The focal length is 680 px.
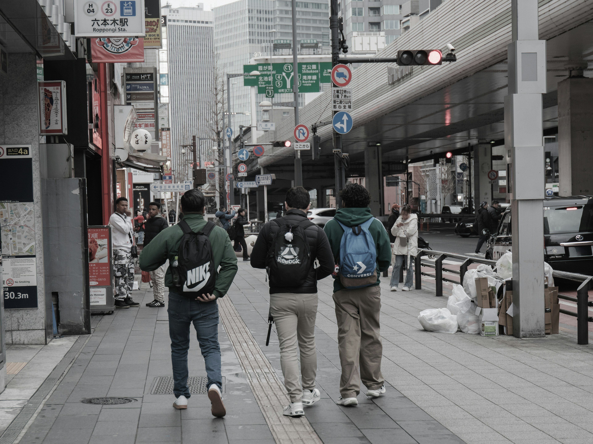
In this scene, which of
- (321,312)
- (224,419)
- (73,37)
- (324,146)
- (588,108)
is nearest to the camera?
(224,419)

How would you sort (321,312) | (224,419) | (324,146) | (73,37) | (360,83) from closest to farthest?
(224,419) < (73,37) < (321,312) < (360,83) < (324,146)

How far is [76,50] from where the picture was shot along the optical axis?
10031mm

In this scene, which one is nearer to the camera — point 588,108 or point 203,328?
point 203,328

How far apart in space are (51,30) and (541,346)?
648 cm

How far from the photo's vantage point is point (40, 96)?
26.8 feet

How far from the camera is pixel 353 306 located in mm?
5621

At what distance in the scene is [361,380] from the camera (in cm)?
604

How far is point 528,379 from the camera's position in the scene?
20.8ft

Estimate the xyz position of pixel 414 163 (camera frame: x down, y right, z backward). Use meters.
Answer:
(-6.54, 13.17, -75.38)

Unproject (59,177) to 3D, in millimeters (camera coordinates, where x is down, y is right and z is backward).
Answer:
(-582, -3081, -8820)

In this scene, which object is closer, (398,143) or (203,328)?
(203,328)

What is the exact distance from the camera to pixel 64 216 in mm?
8664

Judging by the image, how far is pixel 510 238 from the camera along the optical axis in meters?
13.4

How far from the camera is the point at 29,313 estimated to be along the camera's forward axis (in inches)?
316

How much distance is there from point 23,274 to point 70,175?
1531 millimetres

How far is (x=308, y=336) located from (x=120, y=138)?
1125 cm

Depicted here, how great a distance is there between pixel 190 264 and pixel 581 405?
11.0 ft

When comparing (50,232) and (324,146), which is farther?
(324,146)

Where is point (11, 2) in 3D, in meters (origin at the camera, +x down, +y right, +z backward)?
(-2.01, -2.60, -6.20)

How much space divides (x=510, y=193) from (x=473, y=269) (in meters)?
1.71

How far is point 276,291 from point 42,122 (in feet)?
14.6

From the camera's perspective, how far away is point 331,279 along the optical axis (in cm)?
1644
